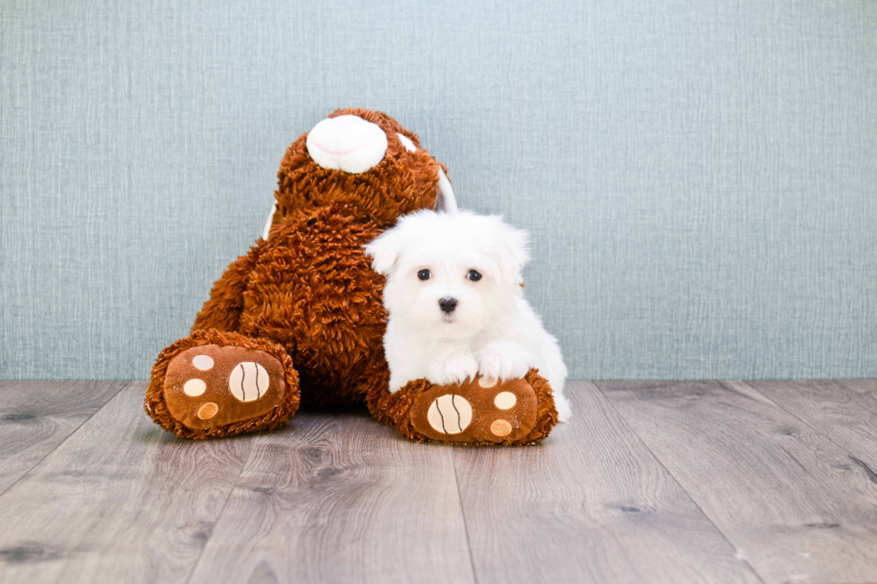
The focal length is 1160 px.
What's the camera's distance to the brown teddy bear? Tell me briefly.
The brown teddy bear has a depth from the camera of 1.027 m.

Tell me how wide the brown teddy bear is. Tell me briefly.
The true width of the brown teddy bear is 0.309 m.

